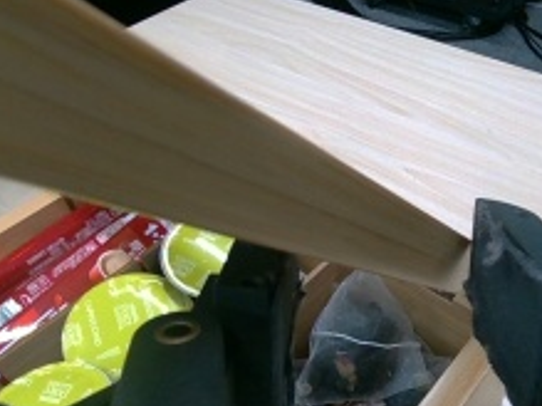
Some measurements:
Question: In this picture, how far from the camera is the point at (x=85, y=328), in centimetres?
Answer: Roughly 22.7 cm from the viewpoint.

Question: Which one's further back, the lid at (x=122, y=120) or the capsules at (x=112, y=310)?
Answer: That would be the capsules.

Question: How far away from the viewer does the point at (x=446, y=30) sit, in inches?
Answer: 67.9 in from the camera.

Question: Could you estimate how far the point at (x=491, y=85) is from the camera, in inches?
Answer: It's about 17.1 in away.

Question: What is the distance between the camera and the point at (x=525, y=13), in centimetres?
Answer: The point at (x=525, y=13) sits about 180.1 cm away.

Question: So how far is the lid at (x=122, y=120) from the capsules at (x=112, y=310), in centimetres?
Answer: That's roughly 19.8 cm.

